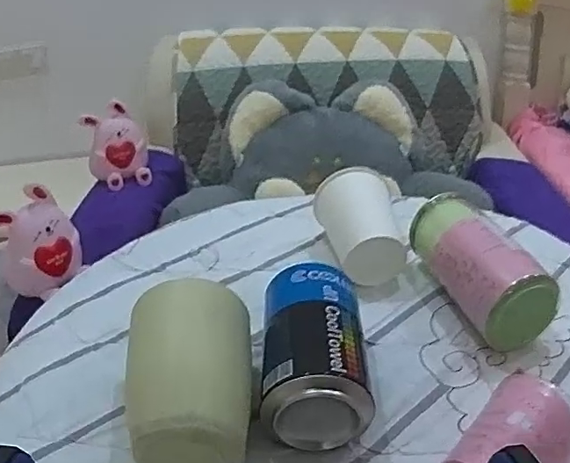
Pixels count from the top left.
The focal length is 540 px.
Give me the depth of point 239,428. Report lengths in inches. about 10.4 inches
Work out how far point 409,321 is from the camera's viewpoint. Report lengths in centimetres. about 39.5 centimetres
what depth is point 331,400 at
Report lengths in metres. about 0.273 metres
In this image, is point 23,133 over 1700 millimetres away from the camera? no
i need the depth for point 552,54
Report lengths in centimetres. about 119.0 centimetres
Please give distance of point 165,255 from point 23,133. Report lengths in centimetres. about 112.6 centimetres
